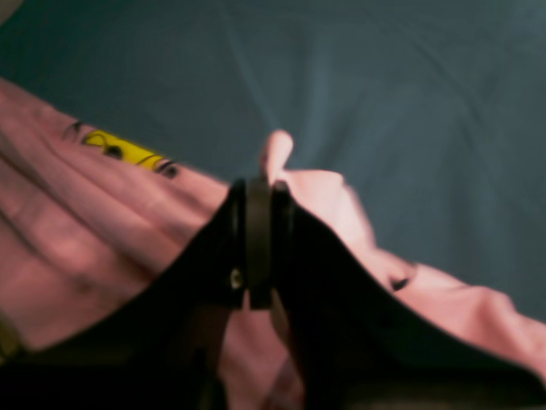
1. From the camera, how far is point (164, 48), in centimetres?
35.1 centimetres
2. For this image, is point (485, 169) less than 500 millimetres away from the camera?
yes
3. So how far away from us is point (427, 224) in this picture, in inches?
8.6 inches
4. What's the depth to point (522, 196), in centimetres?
21.1 centimetres
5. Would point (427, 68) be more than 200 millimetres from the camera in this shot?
yes
